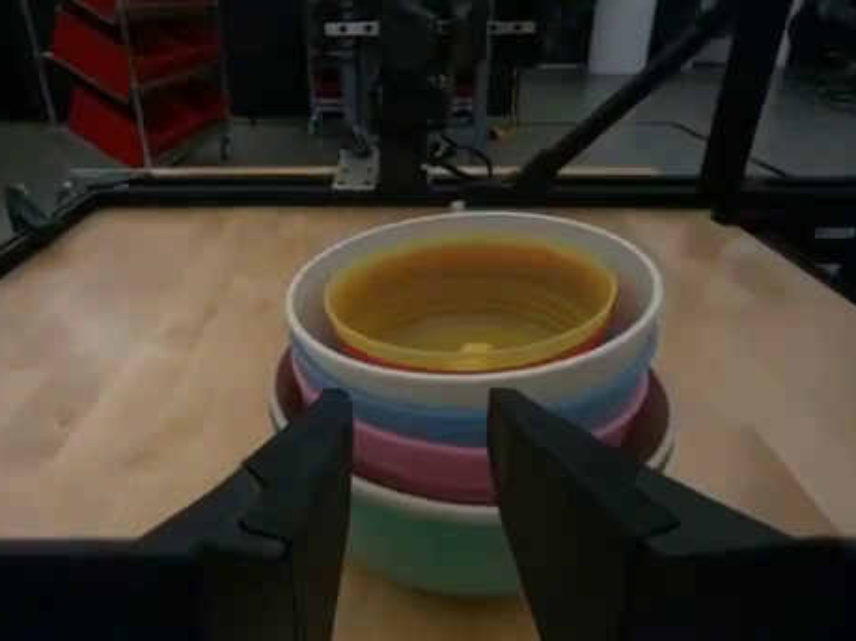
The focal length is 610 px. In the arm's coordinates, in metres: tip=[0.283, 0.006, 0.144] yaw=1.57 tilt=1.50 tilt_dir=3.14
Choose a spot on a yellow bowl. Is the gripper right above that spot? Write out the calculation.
Yellow bowl: at (470, 302)
Spot straight below the gripper: below the image
Offset right in the image ≈ 0.039 m
Offset up in the image ≈ 0.188 m
Image right, in the arm's axes = (cos(yaw), sin(yaw)) = (cos(1.57), sin(1.57)) = (0.001, 1.000)
Image up, in the arm's axes = (-sin(yaw), cos(yaw)) = (-1.000, 0.001)
Move = offset right * image right + offset up * image up = 0.039 * (0.001, 1.000) + 0.188 * (-1.000, 0.001) = (-0.188, 0.039) m
Goal = tip + move = (0.283, 0.006) + (-0.188, 0.039) = (0.095, 0.045) m
Distance to move = sqrt((-0.188)^2 + 0.039^2) = 0.192 m
Lined up (within 0.02 m)? 0.192 >= 0.02, so no
